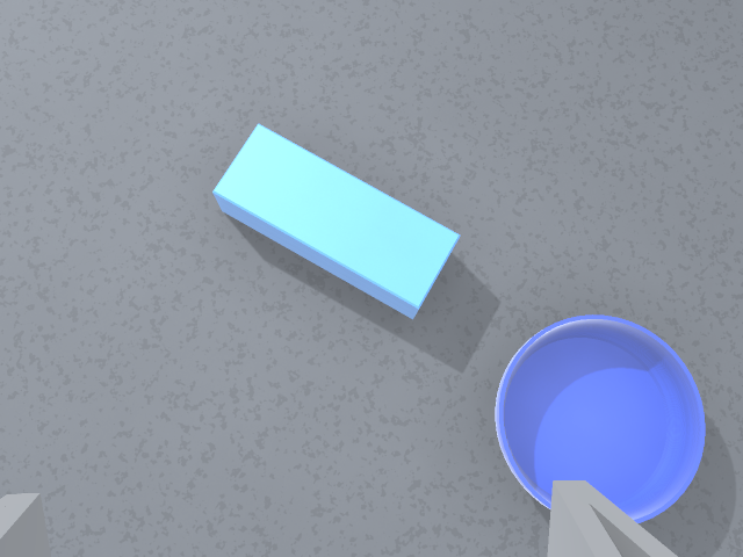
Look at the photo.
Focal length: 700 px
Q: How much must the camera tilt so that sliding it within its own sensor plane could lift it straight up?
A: 77°
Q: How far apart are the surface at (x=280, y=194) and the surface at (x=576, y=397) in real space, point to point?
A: 16.0 cm
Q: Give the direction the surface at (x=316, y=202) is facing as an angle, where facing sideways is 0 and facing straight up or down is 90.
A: 90°
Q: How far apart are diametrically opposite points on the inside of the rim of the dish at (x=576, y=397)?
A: 8.4 cm
